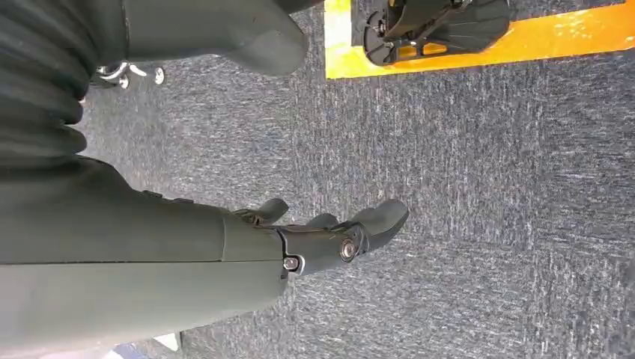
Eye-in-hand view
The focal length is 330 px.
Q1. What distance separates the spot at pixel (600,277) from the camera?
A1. 465 mm

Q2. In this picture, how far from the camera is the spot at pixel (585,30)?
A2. 427 mm

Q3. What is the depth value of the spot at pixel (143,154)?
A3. 1025 mm

